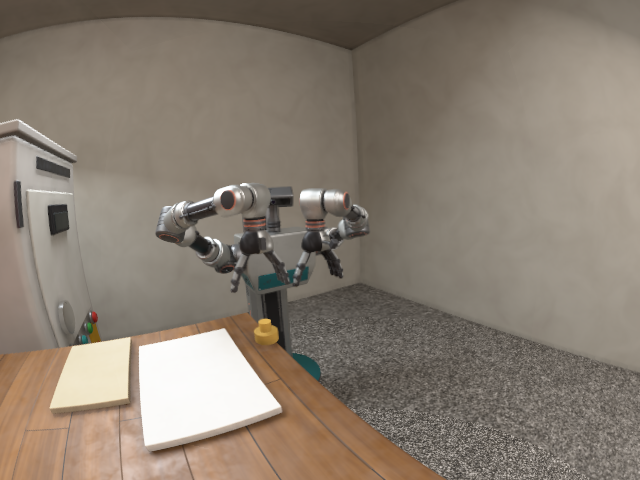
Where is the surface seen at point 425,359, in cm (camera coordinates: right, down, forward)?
(81.0, 91.8, 190.2)

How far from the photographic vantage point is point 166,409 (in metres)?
0.431

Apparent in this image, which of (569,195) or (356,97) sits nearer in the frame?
(569,195)

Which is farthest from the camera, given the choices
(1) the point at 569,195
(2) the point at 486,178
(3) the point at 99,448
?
(2) the point at 486,178

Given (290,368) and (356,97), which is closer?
(290,368)

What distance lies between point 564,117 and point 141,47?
3764 mm

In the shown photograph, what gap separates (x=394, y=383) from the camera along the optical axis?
167.0cm

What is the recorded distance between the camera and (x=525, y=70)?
1554 millimetres

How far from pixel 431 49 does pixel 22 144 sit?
3.280 m

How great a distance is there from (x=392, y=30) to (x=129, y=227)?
139.88 inches

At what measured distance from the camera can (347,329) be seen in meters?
2.491

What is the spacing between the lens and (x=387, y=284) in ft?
10.999

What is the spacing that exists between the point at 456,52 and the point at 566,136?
4.320 ft

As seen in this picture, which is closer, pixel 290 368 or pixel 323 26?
pixel 290 368

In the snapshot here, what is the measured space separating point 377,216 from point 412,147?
966 mm

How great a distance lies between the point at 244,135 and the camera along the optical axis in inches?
104.14

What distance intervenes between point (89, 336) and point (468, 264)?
310.7 centimetres

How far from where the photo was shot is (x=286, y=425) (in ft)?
1.459

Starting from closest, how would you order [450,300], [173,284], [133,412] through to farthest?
[133,412], [173,284], [450,300]

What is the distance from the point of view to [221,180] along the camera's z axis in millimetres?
2588

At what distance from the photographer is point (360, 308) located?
2940 mm

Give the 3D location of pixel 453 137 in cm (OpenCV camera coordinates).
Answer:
(126.8, -97.4, 231.8)

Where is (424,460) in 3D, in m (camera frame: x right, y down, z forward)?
(0.517, 1.091, 1.008)
